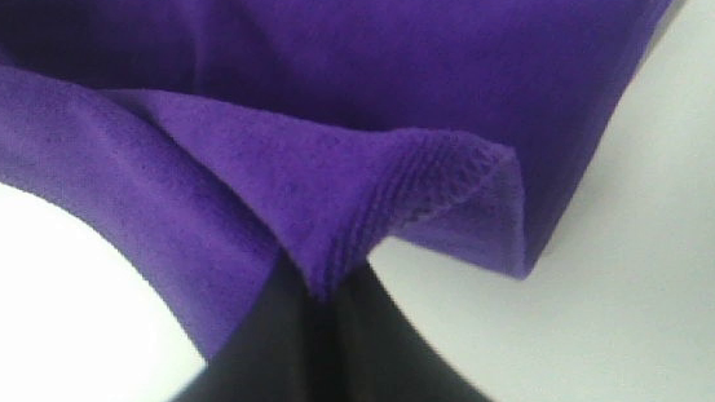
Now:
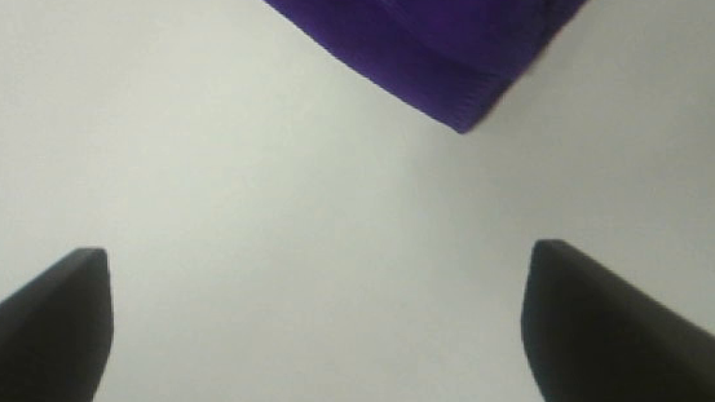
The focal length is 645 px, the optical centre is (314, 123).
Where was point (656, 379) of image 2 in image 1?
on the gripper
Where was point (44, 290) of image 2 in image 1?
on the gripper
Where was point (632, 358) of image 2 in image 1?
on the gripper
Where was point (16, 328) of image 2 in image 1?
on the gripper
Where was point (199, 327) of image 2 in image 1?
out of view
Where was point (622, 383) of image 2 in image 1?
on the gripper
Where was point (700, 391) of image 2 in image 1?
on the gripper
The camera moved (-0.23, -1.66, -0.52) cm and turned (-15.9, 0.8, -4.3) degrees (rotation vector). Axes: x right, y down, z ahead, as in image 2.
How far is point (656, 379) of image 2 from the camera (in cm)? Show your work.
Same point in image 1: it moves with the camera, so can't triangulate
Depth by eye ≈ 8.0 cm
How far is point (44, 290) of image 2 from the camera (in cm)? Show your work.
Same point in image 1: it moves with the camera, so can't triangulate
Depth by eye ≈ 9.8 cm
